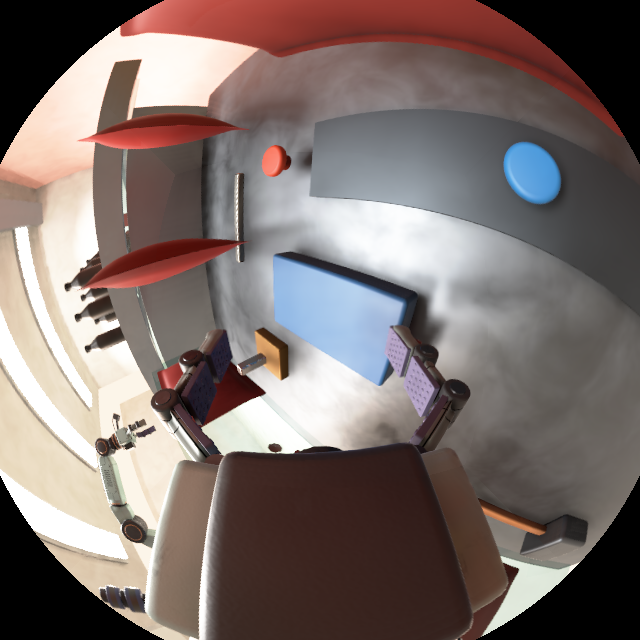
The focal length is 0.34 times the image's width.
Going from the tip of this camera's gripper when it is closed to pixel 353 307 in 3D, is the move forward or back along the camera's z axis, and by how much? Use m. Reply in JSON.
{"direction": "forward", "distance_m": 0.039}

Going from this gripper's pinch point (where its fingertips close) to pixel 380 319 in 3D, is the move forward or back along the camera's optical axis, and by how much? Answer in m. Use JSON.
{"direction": "forward", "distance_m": 0.024}

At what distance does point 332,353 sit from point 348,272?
0.08 m

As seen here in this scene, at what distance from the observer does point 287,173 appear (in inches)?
8.25

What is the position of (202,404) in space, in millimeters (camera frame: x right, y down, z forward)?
(-58, 41, 89)

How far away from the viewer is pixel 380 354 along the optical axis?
6.86 inches

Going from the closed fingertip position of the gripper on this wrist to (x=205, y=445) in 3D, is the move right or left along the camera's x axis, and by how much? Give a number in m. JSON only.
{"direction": "left", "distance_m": 0.032}

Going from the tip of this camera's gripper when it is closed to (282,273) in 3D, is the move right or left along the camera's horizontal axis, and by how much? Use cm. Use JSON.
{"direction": "left", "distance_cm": 3.4}

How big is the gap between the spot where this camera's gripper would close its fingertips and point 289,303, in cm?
10.9

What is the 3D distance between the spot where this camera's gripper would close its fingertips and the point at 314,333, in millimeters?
87

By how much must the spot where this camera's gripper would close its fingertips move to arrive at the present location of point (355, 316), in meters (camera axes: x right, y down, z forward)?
(0.037, -0.017, 0.041)

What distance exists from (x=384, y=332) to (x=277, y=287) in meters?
0.14

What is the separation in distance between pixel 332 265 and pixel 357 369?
103 millimetres

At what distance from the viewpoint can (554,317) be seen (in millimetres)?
85

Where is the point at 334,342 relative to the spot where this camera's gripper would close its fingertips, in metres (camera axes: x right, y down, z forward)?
(0.022, 0.008, 0.070)

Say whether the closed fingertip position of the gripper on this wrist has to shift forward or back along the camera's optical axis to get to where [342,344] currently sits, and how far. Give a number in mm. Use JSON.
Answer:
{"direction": "forward", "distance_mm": 63}

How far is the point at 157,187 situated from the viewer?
1.166ft

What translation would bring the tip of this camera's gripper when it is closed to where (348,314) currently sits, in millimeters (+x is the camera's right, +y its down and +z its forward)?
(32, -19, 45)

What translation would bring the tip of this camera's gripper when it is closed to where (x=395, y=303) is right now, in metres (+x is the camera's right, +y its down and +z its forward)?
(0.062, -0.026, 0.010)

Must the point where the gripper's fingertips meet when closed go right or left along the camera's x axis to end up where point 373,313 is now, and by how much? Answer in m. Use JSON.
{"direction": "right", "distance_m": 0.050}
